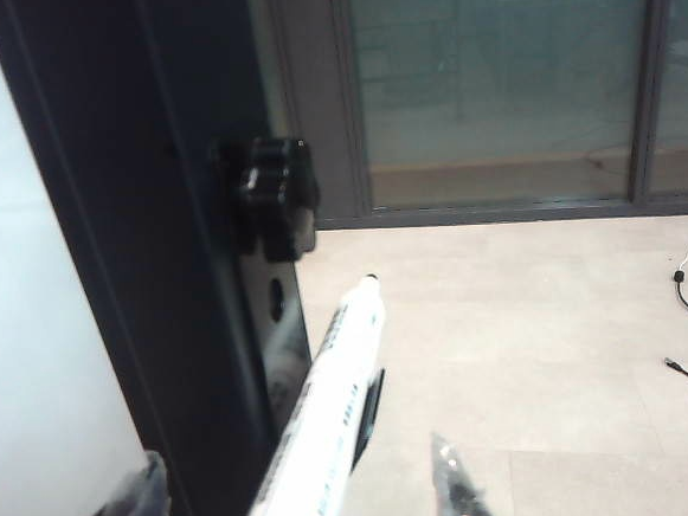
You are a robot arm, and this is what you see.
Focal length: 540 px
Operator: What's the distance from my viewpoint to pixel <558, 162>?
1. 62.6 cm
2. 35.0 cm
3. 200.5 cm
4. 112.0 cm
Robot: 3
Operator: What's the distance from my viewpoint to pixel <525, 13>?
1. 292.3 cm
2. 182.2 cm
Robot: 2
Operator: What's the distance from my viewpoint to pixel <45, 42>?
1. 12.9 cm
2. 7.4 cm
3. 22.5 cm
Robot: 2
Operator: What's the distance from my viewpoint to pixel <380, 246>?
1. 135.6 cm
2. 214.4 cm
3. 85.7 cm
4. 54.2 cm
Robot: 2
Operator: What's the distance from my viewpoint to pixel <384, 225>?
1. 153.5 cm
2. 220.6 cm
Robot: 2
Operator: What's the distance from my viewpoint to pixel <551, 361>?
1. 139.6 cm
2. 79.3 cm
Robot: 1
